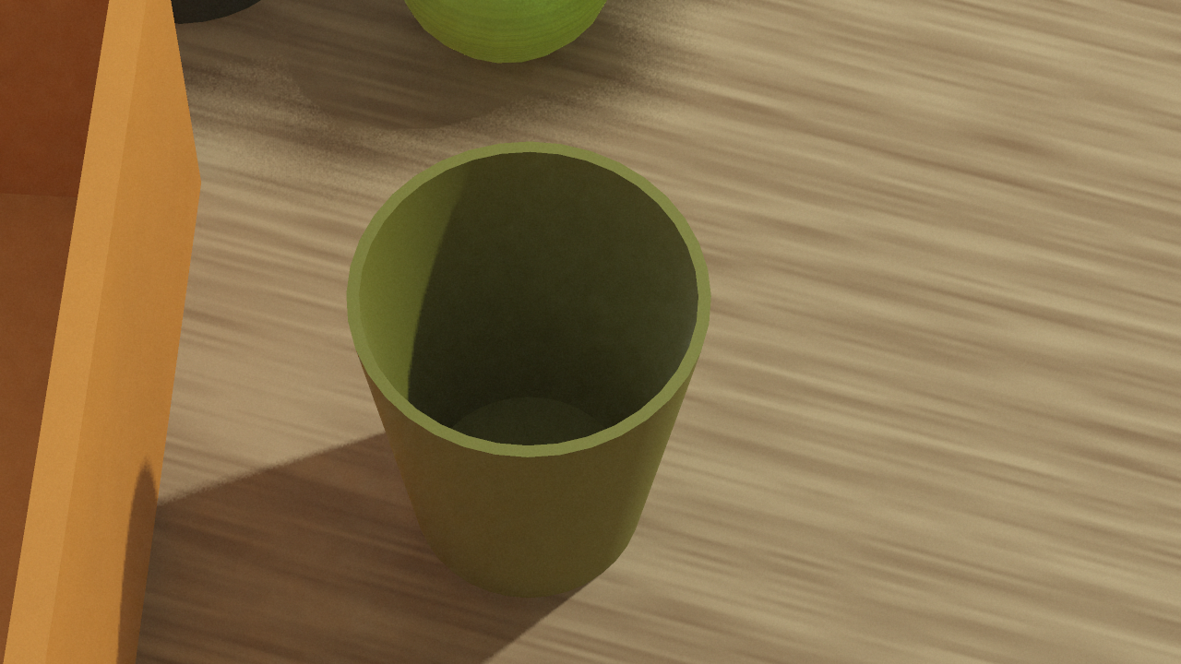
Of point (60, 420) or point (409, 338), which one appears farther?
point (409, 338)

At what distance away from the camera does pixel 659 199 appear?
0.76 m

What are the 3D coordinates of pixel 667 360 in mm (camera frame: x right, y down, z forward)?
(19, 7, 784)

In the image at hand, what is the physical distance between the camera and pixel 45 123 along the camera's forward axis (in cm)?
84.5

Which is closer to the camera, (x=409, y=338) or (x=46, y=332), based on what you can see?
(x=409, y=338)

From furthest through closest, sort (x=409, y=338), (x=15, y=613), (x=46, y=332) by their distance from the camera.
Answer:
(x=46, y=332), (x=409, y=338), (x=15, y=613)

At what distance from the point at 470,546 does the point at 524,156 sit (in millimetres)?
102

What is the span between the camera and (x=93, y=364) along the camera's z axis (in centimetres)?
72.2

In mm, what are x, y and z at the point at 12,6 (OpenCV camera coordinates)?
(-146, -82, 798)

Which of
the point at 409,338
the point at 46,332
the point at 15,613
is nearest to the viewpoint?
the point at 15,613

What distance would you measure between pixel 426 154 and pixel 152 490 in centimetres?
13.1

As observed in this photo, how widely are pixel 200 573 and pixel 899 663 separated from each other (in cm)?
18.3

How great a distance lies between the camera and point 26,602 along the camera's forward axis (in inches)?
27.11

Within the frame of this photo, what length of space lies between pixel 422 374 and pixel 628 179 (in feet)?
0.28

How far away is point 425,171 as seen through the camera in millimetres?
762

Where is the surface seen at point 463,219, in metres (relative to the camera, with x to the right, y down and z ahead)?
(-0.031, -0.028, 0.780)

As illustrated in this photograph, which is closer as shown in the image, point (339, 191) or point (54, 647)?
point (54, 647)

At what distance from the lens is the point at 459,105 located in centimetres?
89.8

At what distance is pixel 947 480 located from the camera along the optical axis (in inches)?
33.15

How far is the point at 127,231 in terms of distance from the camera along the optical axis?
760mm

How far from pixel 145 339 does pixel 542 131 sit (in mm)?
150

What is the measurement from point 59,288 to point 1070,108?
290 mm

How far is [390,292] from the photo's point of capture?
774mm
